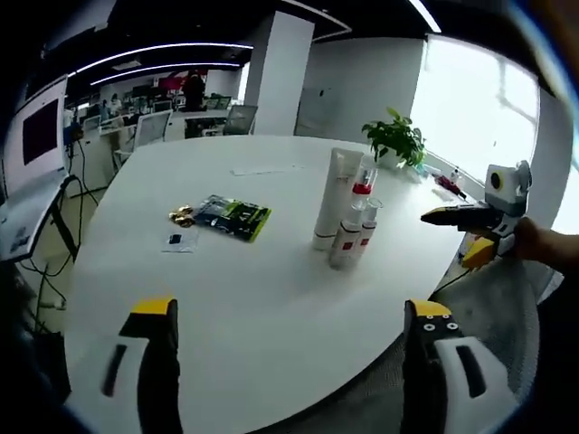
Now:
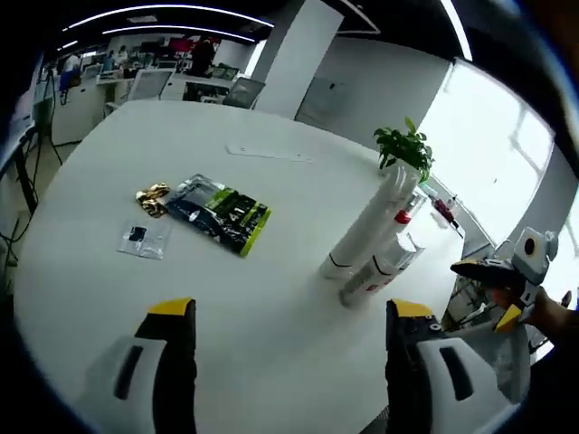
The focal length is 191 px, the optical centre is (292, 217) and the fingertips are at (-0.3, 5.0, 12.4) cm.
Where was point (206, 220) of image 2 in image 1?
[223, 223]
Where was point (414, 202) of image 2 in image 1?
[369, 175]
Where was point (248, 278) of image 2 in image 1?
[256, 256]
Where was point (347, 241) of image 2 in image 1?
[322, 217]
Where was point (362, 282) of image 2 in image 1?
[338, 243]
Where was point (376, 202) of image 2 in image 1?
[331, 181]
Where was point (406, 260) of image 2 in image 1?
[366, 218]
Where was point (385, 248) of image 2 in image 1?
[345, 212]
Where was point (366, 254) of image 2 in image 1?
[338, 223]
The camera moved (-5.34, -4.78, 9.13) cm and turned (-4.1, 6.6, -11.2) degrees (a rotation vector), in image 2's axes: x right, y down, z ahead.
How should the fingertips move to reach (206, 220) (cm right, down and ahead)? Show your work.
Same point in image 1: (223, 223)
Lens distortion: small
With the camera's turn undone = (223, 223) rotated by (4.1, -6.6, 11.2) degrees = (198, 193)
Disparity in y = 193 - 220 = -27 px
Pixels from centre = 193 - 217 = -24 px
Depth = (focal length * move down - pixels from centre * move ahead) / disparity = (191 * (-4.78) - (-24) * 9.13) / (-27) = (-912.98 - (-219.12)) / (-27) = -693.86 / (-27) = 25.7 cm
Right of the camera ~ -12.6 cm
Down from the camera ~ 0.5 cm
From the fingertips = (right, down, depth) - fingertips = (-12.6, 0.5, 25.7) - (-0.3, 5.0, 12.4) = (-12.3, -4.5, 13.3) cm
If I closed now, would that point be between the fingertips? no
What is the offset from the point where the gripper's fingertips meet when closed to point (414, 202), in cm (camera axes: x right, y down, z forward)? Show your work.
Same point in image 1: (369, 175)
Lens distortion: too large to triangulate
Estimated depth ~ 21.6 cm
Right of the camera ~ 16.2 cm
Down from the camera ~ -2.0 cm
From the fingertips = (right, down, depth) - fingertips = (16.2, -2.0, 21.6) - (-0.3, 5.0, 12.4) = (16.5, -7.0, 9.2) cm
If I closed now, would that point be between the fingertips? no
